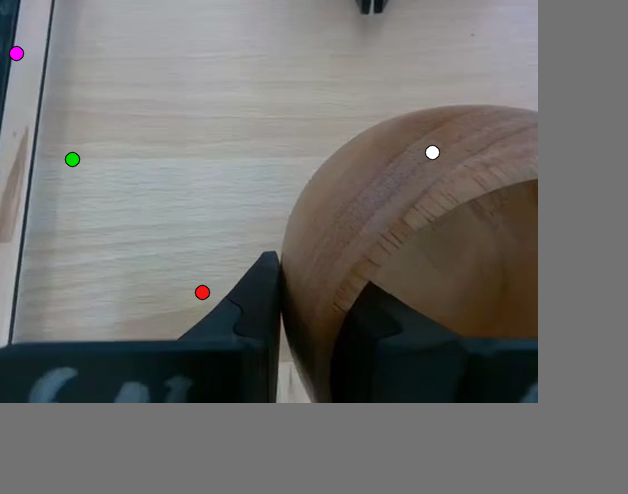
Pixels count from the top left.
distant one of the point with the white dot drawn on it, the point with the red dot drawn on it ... the point with the red dot drawn on it
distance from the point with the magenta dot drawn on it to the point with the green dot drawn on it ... 4.6 cm
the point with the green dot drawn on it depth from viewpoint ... 16.0 cm
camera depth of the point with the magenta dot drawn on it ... 14.3 cm
